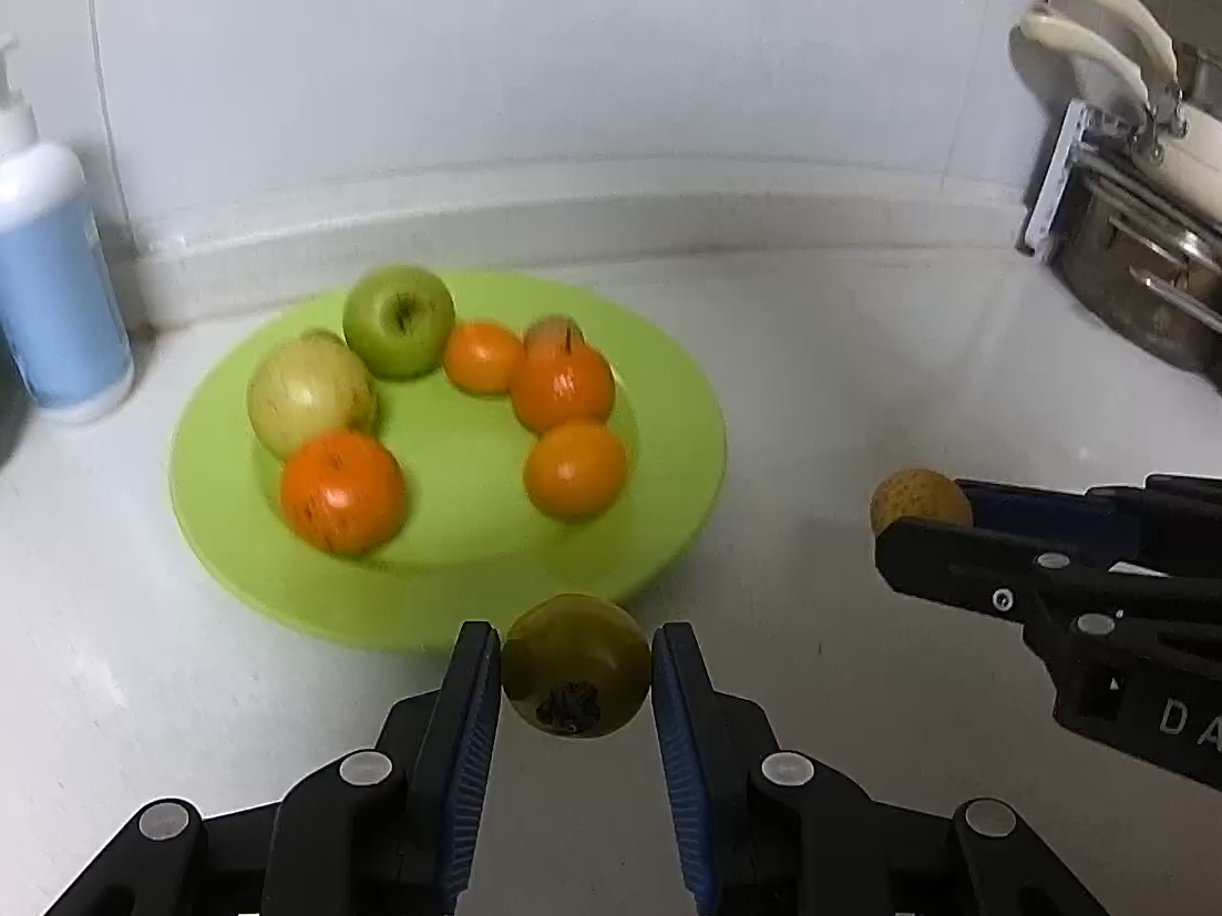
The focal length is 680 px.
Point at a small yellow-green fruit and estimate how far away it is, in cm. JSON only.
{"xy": [576, 659], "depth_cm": 11.4}
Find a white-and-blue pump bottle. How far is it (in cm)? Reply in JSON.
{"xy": [45, 269], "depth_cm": 21.2}
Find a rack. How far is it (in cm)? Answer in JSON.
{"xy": [1059, 175], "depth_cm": 45.6}
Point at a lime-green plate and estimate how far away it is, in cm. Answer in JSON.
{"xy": [673, 392], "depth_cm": 28.4}
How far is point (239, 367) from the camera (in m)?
0.276
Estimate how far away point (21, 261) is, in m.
0.202
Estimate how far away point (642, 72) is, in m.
0.345
